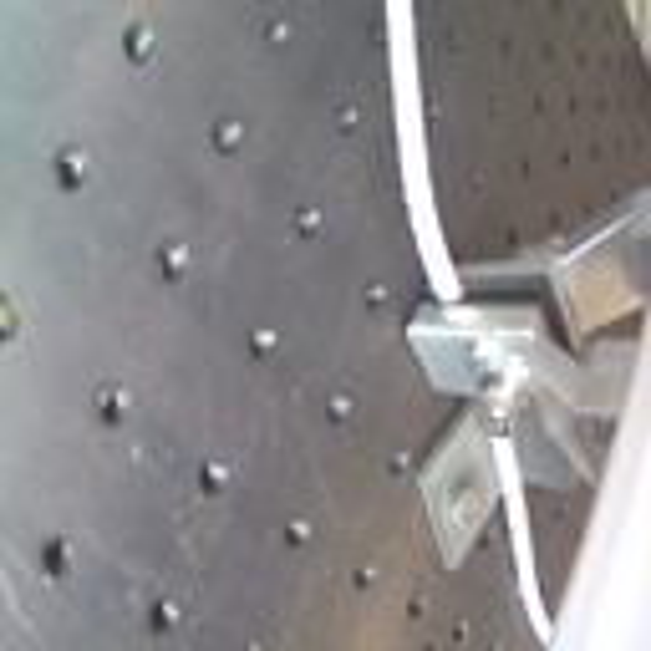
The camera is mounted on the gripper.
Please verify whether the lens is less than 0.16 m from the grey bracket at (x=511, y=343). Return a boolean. True
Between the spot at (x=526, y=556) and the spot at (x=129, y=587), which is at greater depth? spot at (x=526, y=556)
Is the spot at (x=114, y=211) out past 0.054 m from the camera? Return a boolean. True
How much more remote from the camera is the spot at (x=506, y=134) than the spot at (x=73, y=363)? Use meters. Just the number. 0.086
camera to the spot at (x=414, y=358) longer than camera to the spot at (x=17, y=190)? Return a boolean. True
